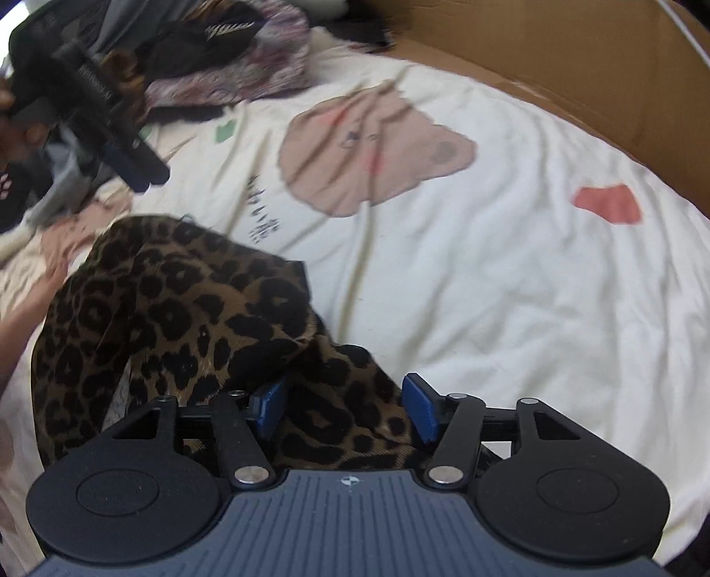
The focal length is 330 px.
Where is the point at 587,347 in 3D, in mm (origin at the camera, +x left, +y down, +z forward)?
(-146, 28, 165)

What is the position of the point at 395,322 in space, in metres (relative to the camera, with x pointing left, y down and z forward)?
(-0.027, 0.013, 0.200)

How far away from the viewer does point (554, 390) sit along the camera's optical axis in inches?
6.25

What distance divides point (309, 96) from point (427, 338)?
1.196 ft

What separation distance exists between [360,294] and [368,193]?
95 millimetres

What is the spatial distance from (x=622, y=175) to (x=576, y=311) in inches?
7.06

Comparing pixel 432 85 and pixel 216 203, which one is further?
pixel 432 85

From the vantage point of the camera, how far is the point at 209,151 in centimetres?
36.2

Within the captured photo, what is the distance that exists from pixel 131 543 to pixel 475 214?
0.847 feet

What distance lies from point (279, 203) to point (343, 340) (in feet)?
0.483

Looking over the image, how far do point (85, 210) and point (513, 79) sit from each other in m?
0.684

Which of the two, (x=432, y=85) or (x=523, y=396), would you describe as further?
(x=432, y=85)

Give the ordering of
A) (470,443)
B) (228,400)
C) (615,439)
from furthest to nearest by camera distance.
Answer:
(615,439), (228,400), (470,443)

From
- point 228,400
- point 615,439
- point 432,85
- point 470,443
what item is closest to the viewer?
point 470,443

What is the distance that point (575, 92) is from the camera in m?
0.284

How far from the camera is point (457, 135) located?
0.933 ft

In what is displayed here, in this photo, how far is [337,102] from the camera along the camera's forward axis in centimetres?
34.7

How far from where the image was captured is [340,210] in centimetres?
25.8

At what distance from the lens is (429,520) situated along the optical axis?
0.147 feet

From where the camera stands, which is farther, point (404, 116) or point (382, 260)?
point (404, 116)

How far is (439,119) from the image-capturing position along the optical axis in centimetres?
30.4

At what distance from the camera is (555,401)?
0.156 m

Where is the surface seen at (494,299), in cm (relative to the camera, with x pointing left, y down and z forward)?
(-9.0, -0.1, 19.5)
